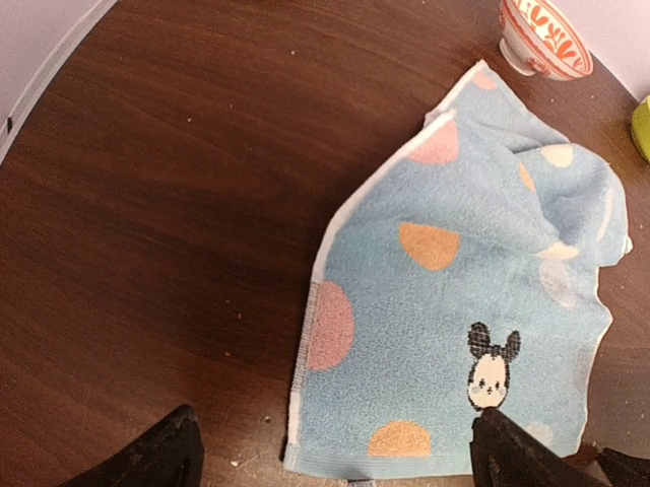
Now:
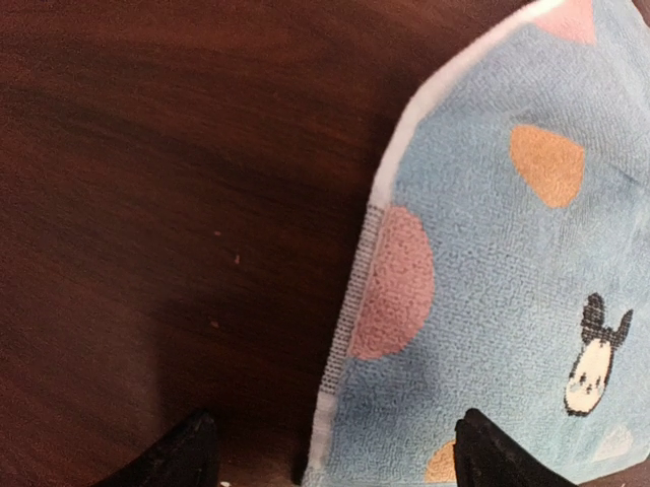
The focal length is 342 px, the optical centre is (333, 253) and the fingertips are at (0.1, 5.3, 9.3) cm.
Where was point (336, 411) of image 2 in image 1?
[302, 404]
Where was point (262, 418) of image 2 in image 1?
[258, 411]
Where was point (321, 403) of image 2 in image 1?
[292, 399]
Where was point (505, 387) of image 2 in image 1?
[414, 388]
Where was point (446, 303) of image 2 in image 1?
[363, 335]
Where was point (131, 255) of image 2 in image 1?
[175, 314]
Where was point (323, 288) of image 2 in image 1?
[289, 330]
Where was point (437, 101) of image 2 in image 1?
[346, 219]
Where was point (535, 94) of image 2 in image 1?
[402, 208]
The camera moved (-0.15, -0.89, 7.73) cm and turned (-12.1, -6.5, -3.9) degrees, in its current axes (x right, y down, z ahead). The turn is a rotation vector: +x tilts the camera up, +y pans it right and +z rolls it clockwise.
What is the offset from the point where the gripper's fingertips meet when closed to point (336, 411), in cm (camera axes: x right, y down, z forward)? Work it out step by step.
Match in image 1: (302, 404)
Lens distortion: small
With the camera's turn undone = (302, 404) rotated by (12.1, 6.5, 3.9) degrees = (335, 322)
Shift in y = 322 - 411 = -89 px
Pixels from centre = 322 - 253 = 69 px
Depth = (focal length * move down - pixels from centre * move ahead) / shift = (342 * (-0.89) - 69 * 7.73) / (-89) = (-304.38 - 533.37) / (-89) = -837.75 / (-89) = 9.4 cm
Right of the camera ≈ 0.1 cm
Down from the camera ≈ 4.7 cm
Offset = (right, down, depth) - fingertips = (0.1, 4.7, 9.4) - (0.1, 5.3, 9.3) = (0.0, -0.6, 0.1) cm
If I closed now, would that point be between the fingertips? yes
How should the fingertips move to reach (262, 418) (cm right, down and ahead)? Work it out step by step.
Match in image 1: (258, 411)
Lens distortion: large, but it has little effect on this depth
With the camera's turn undone = (258, 411) rotated by (12.1, 6.5, 3.9) degrees = (294, 324)
Shift in y = 324 - 418 = -94 px
Pixels from centre = 324 - 253 = 71 px
Depth = (focal length * move down - pixels from centre * move ahead) / shift = (342 * (-0.89) - 71 * 7.73) / (-94) = (-304.38 - 548.83) / (-94) = -853.21 / (-94) = 9.1 cm
Right of the camera ≈ -2.1 cm
Down from the camera ≈ 4.8 cm
Offset = (right, down, depth) - fingertips = (-2.1, 4.8, 9.1) - (0.1, 5.3, 9.3) = (-2.2, -0.5, -0.2) cm
If I closed now, would that point be between the fingertips? maybe
